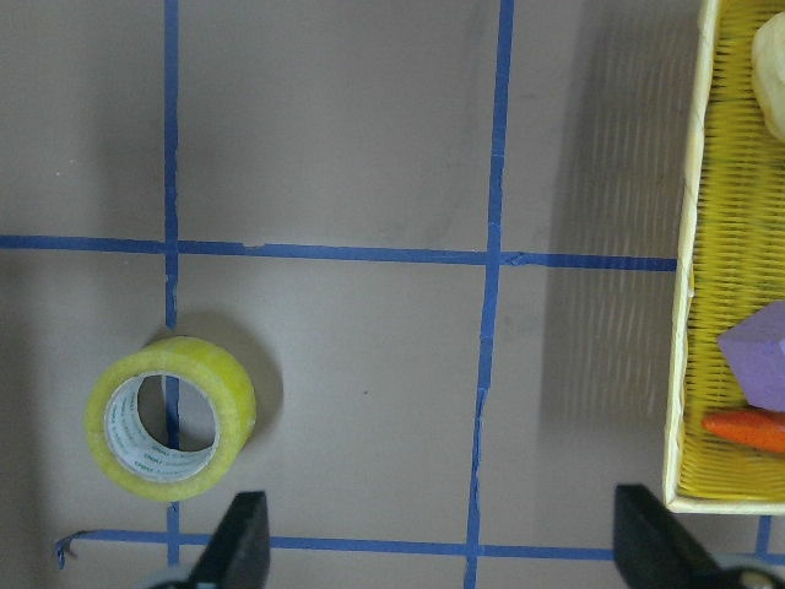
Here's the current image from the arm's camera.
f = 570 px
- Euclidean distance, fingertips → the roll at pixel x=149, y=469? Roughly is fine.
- Around 327 mm.
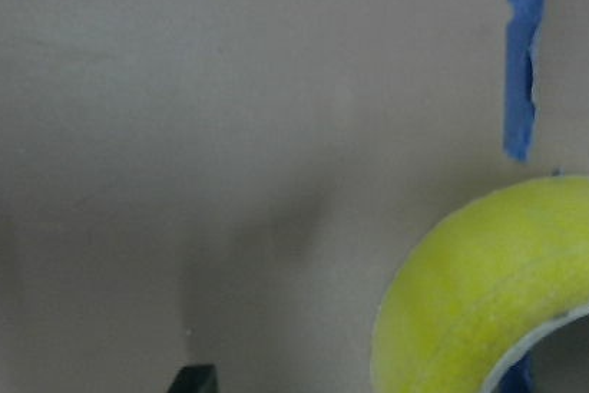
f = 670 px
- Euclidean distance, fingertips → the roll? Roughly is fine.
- Around 42 mm.
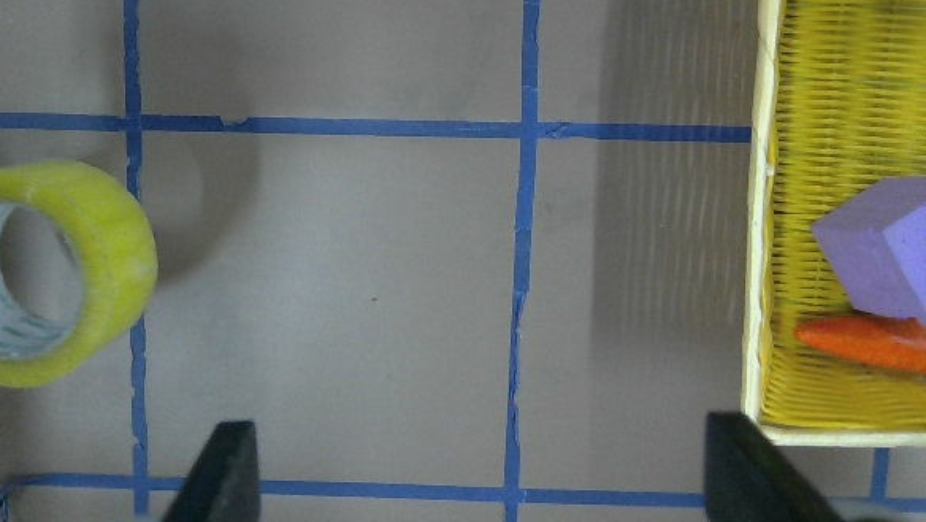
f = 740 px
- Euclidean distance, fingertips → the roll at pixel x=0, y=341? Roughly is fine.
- Around 307 mm.
